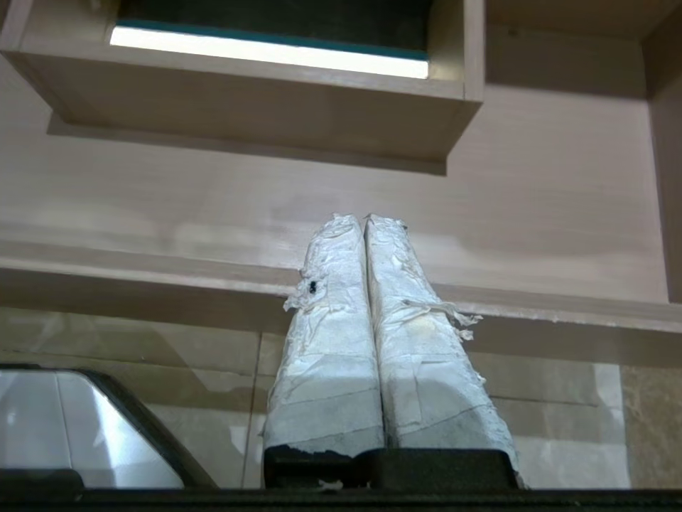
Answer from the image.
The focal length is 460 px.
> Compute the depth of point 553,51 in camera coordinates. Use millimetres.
545mm
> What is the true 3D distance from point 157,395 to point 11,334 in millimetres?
227mm
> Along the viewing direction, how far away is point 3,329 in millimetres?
631mm
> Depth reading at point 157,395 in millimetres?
626mm
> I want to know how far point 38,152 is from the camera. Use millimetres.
454mm
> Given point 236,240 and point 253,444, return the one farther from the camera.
point 253,444
